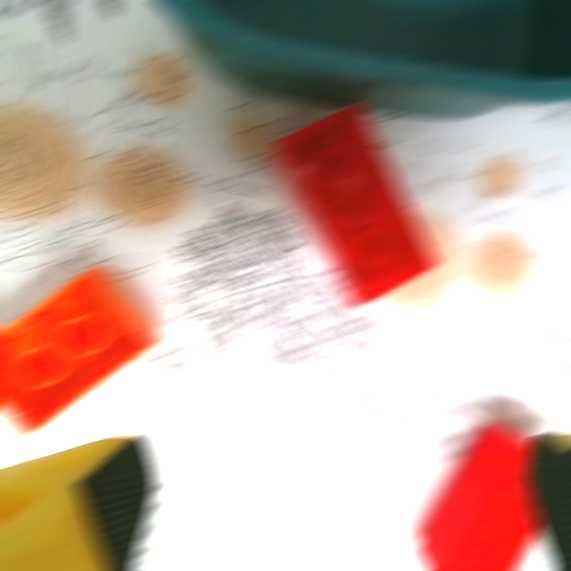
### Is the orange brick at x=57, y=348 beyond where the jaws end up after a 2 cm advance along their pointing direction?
Yes

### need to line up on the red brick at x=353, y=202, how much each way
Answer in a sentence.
Move the gripper 0.6 cm to the right and 2.7 cm up.

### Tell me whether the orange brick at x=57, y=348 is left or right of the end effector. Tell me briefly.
My answer: left.

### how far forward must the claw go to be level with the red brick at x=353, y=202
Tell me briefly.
8.9 cm.

